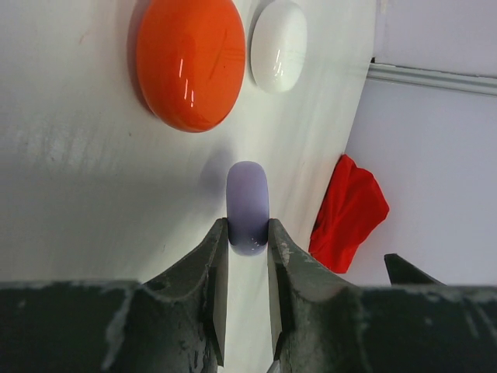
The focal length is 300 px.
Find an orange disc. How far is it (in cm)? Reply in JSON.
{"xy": [188, 61], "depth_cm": 8.7}
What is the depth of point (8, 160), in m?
0.068
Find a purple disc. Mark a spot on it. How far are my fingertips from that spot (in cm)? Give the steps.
Where the fingertips would meet: pixel (248, 225), depth ~ 14.9 cm
Purple disc: pixel (248, 202), depth ~ 13.5 cm
Ahead = object depth - fingertip depth = 13.5 - 14.9 = -1.4 cm
Right of the fingertips ~ 0.0 cm
Down from the fingertips ~ -1.2 cm
Total distance = sqrt(ahead**2 + right**2 + down**2) = sqrt((-1.4)**2 + 0.0**2 + (-1.2)**2) = 1.8 cm
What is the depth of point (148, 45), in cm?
8.5
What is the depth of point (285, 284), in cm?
9.0
